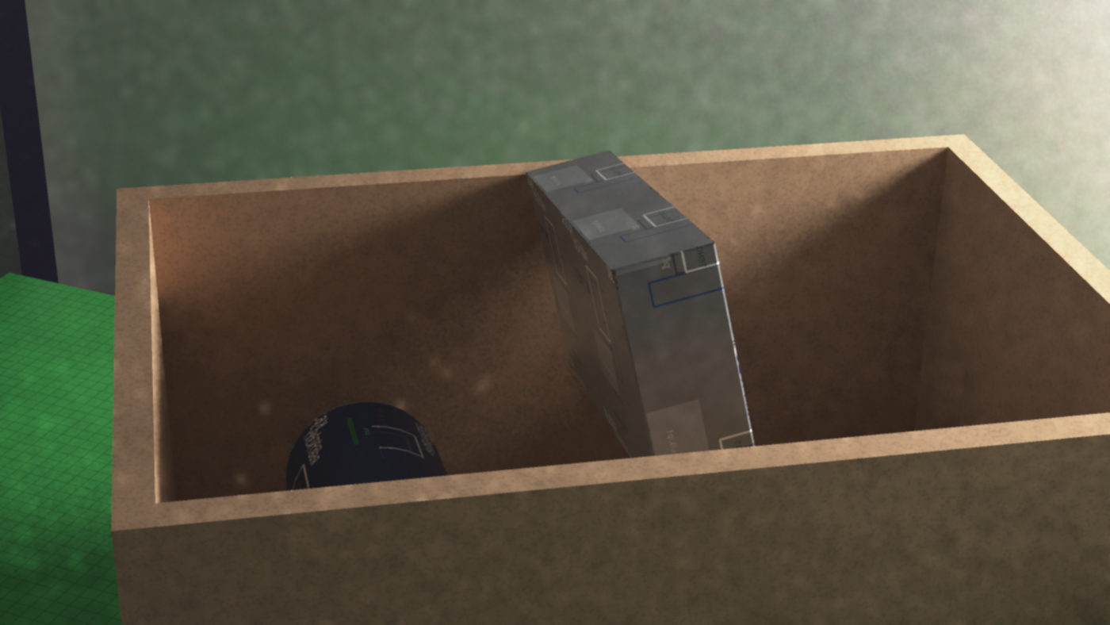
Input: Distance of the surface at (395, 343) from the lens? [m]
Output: Approx. 0.824 metres.
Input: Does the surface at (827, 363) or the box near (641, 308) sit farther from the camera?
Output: The surface at (827, 363).
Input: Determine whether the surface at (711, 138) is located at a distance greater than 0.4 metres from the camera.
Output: Yes.
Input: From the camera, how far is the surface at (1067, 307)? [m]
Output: Approx. 0.732 metres.
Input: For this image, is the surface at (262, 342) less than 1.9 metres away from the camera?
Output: Yes.
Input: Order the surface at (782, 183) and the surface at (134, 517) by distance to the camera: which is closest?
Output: The surface at (134, 517).
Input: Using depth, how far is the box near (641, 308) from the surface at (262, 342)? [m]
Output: Approx. 0.229 metres.
